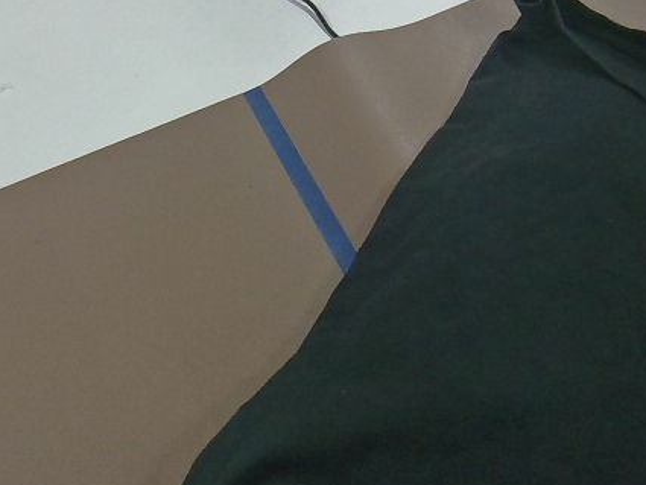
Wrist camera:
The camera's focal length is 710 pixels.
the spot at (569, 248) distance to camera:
30.2 centimetres
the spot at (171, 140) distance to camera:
36.3 centimetres
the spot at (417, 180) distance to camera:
32.9 centimetres
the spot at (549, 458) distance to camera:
25.5 centimetres
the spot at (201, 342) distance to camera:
30.4 centimetres
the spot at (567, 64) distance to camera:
35.4 centimetres
